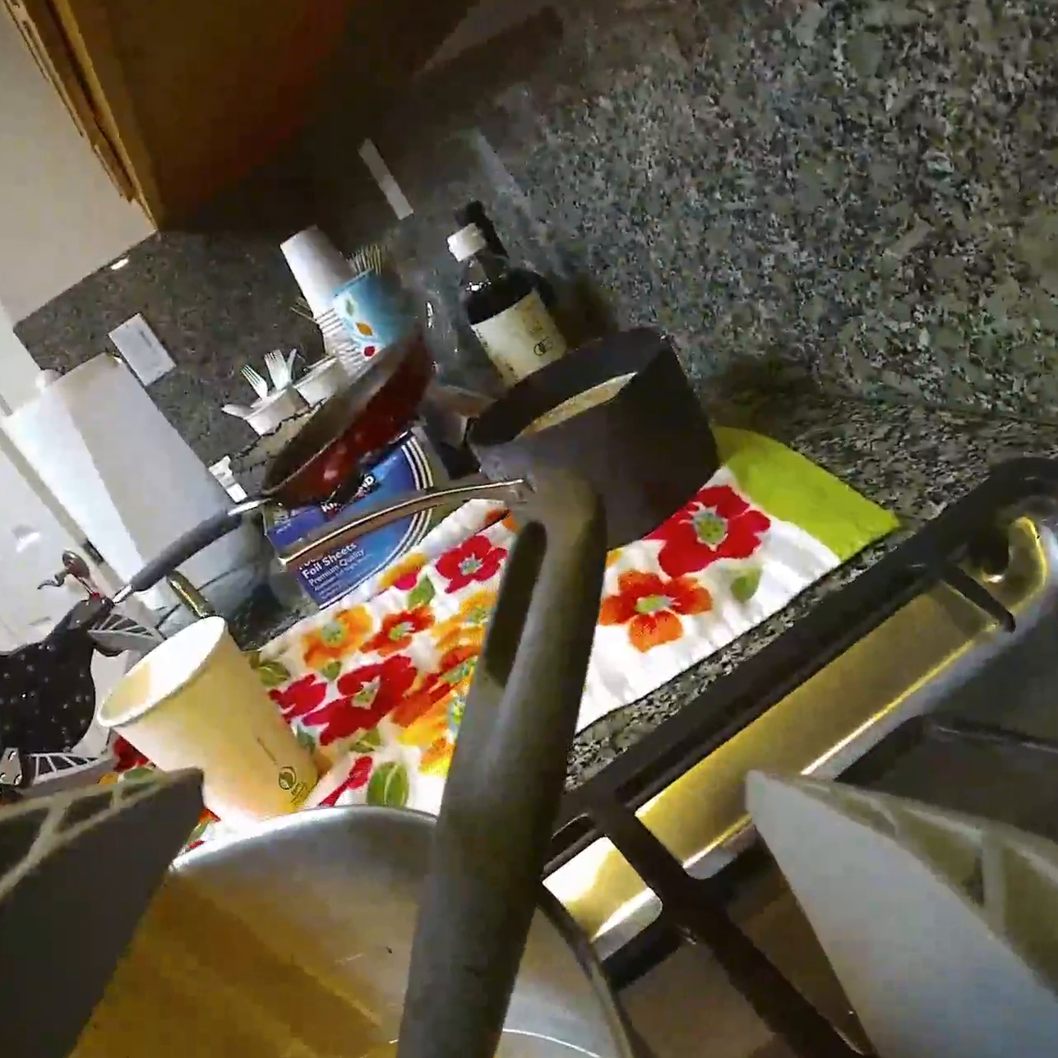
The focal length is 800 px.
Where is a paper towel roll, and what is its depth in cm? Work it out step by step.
Pixel: (96, 439)
Edge pixels: (62, 504), (166, 421)
Apparent size = sqrt((166 - 62)**2 + (504 - 421)**2) = 133 px
True size ~ 14.6 cm
Depth = focal length * true size / apparent size = 800 * 14.6 / 133 = 87.8 cm
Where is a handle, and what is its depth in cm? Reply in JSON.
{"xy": [505, 784], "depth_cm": 11.0}
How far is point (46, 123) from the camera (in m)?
1.287
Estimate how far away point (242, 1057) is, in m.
0.210
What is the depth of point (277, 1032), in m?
0.212
